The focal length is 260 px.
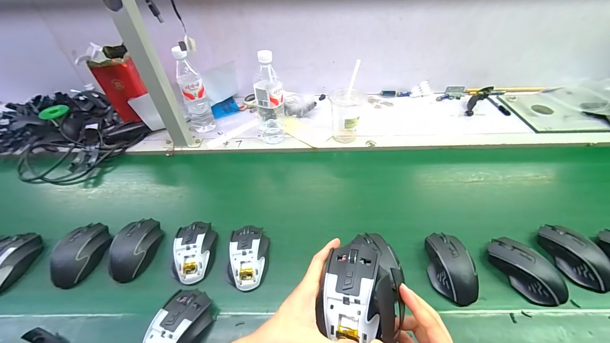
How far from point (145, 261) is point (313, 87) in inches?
27.02

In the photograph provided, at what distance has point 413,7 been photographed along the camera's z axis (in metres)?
0.698

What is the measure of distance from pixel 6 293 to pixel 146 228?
0.758ft

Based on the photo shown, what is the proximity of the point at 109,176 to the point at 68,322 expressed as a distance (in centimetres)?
35.4

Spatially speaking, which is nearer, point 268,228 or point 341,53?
point 268,228

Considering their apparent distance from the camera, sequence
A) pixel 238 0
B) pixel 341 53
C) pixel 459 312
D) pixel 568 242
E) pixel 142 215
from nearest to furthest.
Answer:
pixel 459 312, pixel 568 242, pixel 142 215, pixel 238 0, pixel 341 53

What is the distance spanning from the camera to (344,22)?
720 mm

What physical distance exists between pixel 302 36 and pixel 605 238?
812mm

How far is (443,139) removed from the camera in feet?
2.266

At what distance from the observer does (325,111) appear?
802mm

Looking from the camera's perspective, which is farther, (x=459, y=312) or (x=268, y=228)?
(x=268, y=228)

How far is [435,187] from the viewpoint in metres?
0.576

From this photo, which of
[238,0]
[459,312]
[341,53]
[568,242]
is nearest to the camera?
[459,312]

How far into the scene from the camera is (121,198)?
0.581m

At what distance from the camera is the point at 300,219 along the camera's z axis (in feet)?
1.870

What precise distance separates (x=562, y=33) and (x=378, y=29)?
0.533 m

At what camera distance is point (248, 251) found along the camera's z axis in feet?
1.450

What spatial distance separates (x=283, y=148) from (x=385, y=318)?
504 millimetres

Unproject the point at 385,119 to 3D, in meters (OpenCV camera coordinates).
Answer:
(0.239, -0.155, 0.767)

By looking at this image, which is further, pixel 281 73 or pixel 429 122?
pixel 281 73

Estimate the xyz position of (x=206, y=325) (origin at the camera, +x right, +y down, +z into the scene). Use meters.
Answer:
(-0.144, 0.224, 0.374)

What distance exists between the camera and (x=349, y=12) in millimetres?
705

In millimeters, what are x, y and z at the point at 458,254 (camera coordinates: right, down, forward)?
(255, 138, 428)
